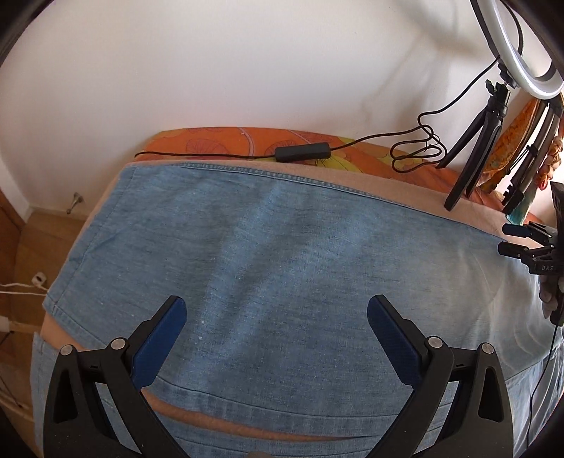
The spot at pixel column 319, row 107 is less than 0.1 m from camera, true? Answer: No
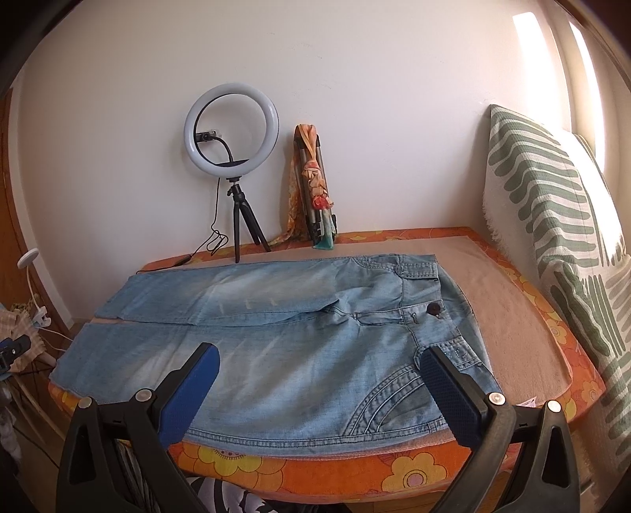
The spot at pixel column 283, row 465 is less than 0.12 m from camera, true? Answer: No
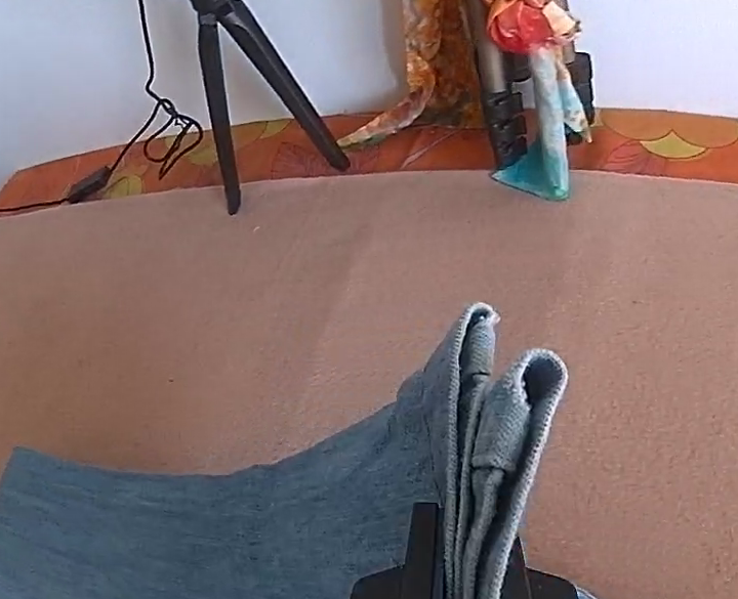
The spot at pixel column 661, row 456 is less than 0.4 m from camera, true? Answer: Yes
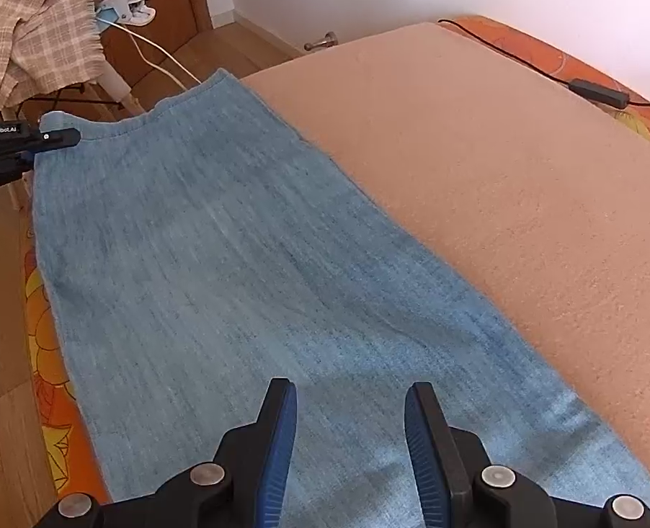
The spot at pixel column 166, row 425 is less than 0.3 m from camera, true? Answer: Yes
